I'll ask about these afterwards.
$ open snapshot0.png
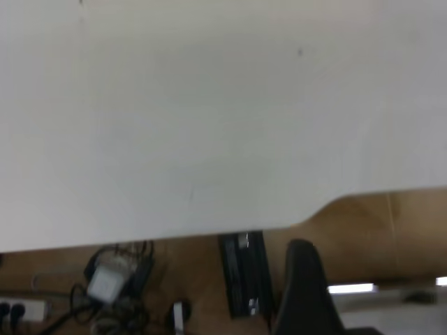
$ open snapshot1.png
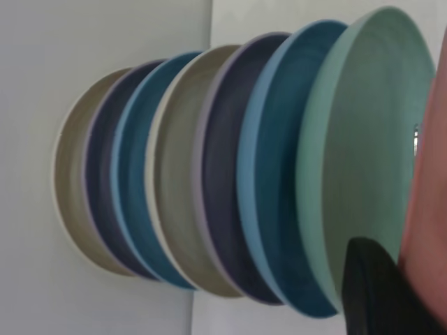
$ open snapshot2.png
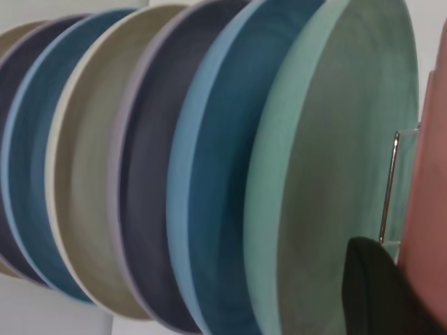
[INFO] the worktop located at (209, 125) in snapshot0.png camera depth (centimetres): 40.9
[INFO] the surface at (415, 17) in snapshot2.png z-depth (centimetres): 31.6
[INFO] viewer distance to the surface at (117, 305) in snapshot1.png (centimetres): 40.3
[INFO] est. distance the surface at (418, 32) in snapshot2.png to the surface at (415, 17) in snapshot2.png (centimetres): 1.2
